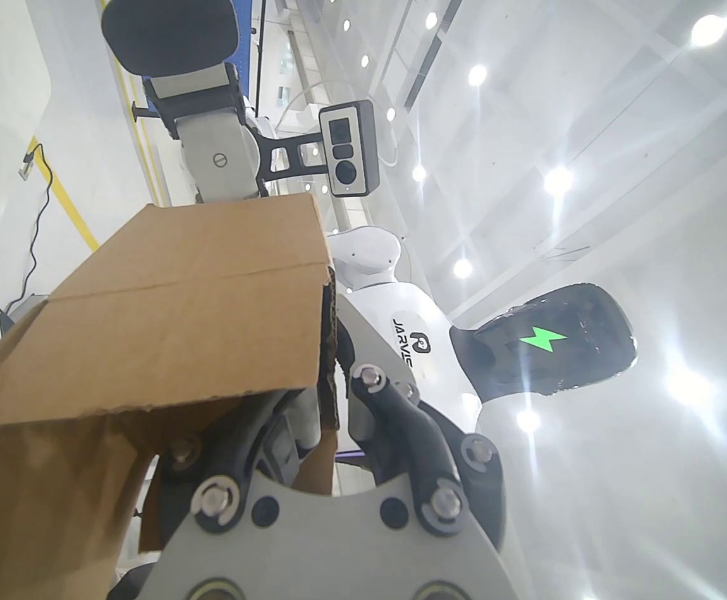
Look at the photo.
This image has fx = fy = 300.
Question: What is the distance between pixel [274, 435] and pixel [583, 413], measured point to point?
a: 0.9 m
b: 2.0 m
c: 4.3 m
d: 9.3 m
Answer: c: 4.3 m

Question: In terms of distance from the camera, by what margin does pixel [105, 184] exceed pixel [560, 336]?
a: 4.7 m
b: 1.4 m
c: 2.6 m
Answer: b: 1.4 m

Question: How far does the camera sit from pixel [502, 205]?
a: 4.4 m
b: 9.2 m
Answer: a: 4.4 m

